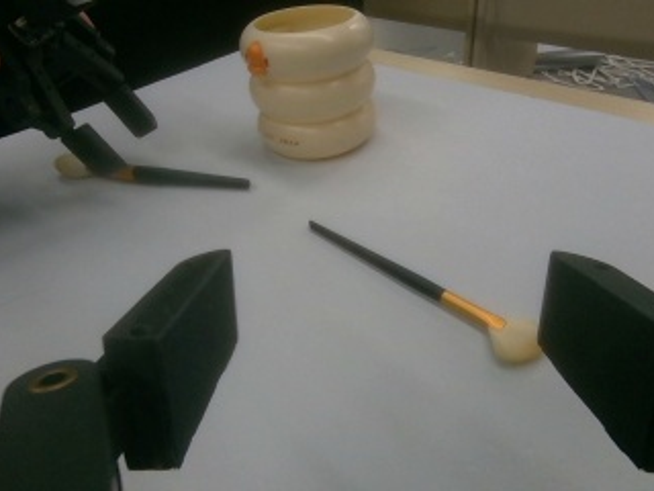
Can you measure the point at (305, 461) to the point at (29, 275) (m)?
0.226m.
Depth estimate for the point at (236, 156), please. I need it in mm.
389mm.
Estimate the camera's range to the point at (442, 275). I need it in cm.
25.5cm.
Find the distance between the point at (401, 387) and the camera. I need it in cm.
20.4cm.
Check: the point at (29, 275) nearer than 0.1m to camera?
No.
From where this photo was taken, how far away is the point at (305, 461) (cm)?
18.4cm.
